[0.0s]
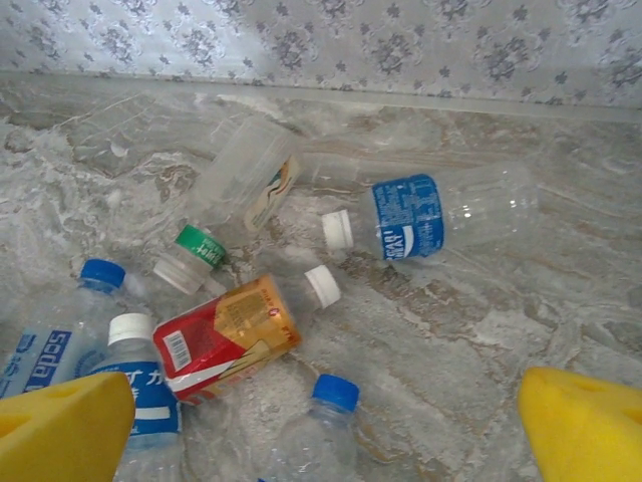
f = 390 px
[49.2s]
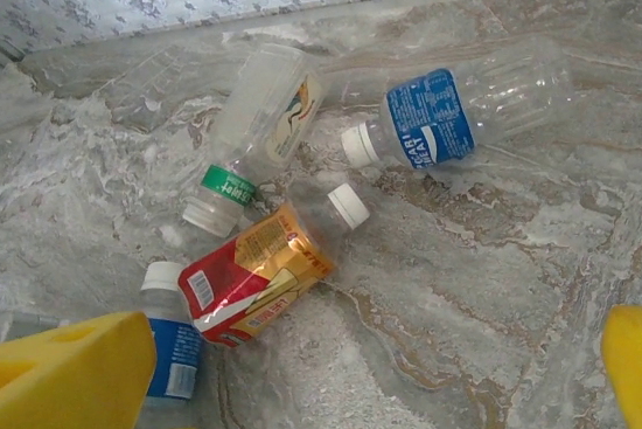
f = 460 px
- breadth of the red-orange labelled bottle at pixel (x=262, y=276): 2.2 inches
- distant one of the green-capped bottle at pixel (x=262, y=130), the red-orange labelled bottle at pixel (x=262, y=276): the green-capped bottle
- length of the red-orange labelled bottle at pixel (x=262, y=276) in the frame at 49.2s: 5.1 inches
